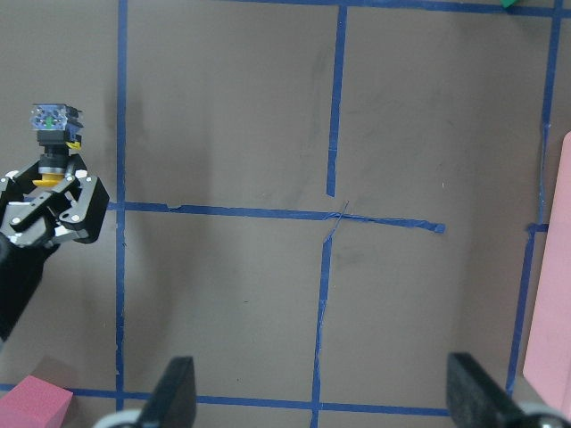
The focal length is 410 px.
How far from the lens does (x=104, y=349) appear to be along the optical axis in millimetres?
504

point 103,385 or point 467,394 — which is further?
point 103,385

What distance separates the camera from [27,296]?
13.21 inches

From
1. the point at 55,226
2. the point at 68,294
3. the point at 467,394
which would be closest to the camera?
the point at 467,394

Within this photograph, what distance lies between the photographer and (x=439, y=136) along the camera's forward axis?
1.525 feet

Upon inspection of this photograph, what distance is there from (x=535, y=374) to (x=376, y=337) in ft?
0.597

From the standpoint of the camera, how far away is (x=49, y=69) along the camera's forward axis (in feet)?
1.513

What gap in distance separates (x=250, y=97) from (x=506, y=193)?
31.0 cm

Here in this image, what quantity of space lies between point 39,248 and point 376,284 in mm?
350

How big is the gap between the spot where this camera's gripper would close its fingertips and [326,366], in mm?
366

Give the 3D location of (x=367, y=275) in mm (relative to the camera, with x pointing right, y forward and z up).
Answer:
(95, 487, -71)

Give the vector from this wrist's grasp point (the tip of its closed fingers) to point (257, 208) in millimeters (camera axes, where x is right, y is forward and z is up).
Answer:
(-46, 318, 66)

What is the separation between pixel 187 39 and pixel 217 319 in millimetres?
322

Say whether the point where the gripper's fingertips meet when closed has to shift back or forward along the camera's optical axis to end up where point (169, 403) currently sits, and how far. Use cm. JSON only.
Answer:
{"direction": "back", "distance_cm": 4.5}

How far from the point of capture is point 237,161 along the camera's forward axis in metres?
0.472

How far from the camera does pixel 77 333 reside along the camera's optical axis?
50.2cm

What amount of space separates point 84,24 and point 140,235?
0.793 feet

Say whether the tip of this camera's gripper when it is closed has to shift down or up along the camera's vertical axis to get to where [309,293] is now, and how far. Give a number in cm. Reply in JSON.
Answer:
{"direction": "down", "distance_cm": 3.5}

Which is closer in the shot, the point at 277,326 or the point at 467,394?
the point at 467,394

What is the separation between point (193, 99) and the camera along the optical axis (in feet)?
1.520

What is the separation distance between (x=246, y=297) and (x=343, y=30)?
32.1 cm

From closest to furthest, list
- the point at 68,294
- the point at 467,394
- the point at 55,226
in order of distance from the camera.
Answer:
the point at 467,394 < the point at 55,226 < the point at 68,294

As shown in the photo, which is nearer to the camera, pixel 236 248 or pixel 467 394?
pixel 467 394

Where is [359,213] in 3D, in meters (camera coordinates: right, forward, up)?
(0.084, 0.477, 0.002)

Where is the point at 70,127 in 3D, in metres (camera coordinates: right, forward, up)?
(-0.219, 0.420, 0.089)

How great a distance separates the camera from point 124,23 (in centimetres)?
45.4

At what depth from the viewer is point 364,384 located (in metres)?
0.505
